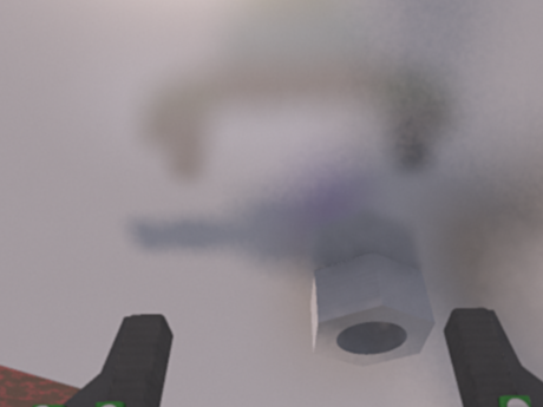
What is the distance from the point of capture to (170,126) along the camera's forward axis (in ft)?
0.380

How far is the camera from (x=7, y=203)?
0.138 metres

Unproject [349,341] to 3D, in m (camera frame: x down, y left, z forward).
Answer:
(0.050, -0.029, 0.166)

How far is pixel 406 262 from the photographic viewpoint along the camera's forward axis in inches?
6.20

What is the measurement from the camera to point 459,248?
151mm

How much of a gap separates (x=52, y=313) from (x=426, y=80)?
0.165 meters

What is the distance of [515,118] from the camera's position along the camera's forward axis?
112 mm

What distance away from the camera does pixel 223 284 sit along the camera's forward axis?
16.9 cm

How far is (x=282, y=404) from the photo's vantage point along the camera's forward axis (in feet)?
0.840

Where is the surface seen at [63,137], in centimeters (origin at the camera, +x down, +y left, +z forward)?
(-1.7, 5.4, 11.9)

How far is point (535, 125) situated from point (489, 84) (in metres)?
0.020

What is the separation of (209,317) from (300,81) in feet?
0.379

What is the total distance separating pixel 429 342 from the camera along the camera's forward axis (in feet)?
0.661

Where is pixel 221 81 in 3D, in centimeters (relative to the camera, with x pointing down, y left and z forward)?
(-2.9, 1.2, 10.6)

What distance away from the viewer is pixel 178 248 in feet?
0.502
